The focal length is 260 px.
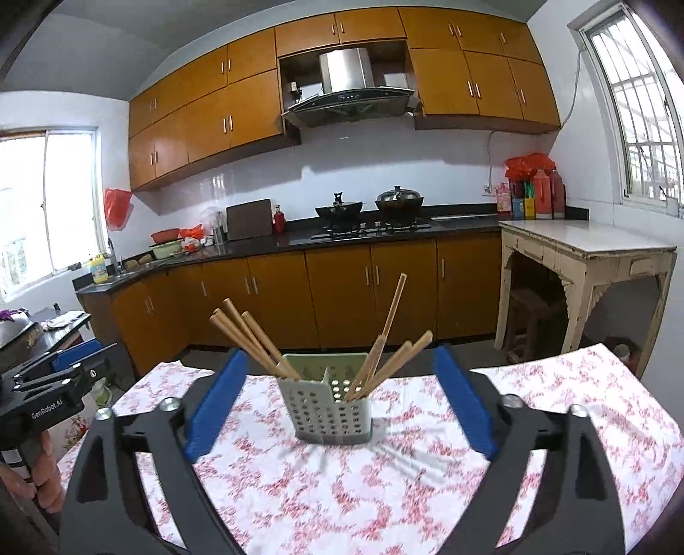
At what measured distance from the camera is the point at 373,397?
474 mm

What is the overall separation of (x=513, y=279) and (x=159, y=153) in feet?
9.258

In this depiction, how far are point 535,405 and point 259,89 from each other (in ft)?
6.949

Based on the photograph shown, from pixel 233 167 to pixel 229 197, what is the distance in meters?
0.277

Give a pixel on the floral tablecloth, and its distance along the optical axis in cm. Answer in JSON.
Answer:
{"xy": [342, 483], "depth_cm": 29.5}

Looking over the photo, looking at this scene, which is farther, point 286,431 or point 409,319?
point 409,319

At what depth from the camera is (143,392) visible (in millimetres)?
487

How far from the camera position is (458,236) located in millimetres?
1392

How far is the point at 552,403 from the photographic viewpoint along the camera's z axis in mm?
332

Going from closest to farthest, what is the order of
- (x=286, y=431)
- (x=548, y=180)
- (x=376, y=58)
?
(x=286, y=431) → (x=548, y=180) → (x=376, y=58)

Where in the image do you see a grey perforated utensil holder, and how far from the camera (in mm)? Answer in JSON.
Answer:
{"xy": [327, 410], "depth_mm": 345}

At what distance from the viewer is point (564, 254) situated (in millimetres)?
692

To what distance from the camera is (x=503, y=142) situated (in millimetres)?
1640

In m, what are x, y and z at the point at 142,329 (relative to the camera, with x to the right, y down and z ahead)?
(-1.383, 0.364, 1.430)

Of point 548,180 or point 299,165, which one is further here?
point 299,165

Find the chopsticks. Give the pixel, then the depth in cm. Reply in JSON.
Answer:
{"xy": [252, 337], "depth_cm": 32.4}

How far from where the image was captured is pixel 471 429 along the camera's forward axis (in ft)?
0.235

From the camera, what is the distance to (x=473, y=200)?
182.9 cm

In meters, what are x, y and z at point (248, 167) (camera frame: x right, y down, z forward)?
(-0.794, -0.930, 2.007)

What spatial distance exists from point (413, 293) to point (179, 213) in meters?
2.265
